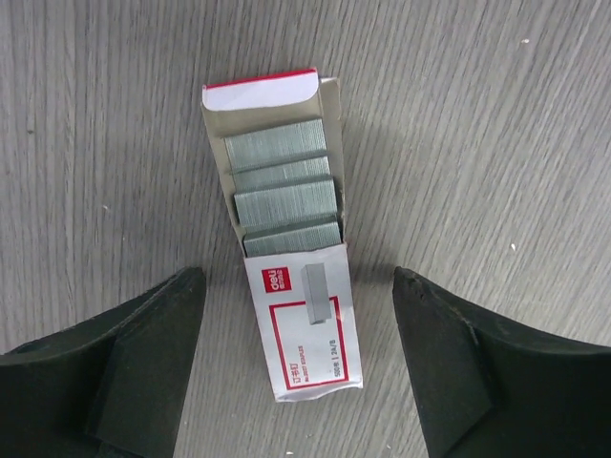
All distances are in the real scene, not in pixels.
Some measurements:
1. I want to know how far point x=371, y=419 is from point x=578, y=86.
165 millimetres
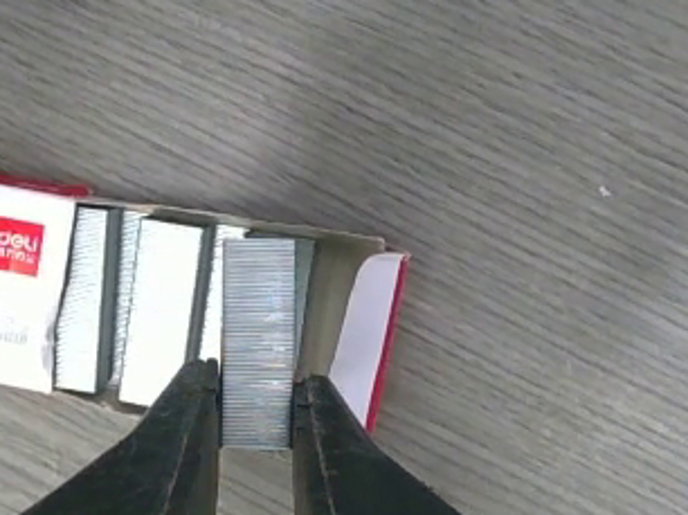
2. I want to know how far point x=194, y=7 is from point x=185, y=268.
48 millimetres
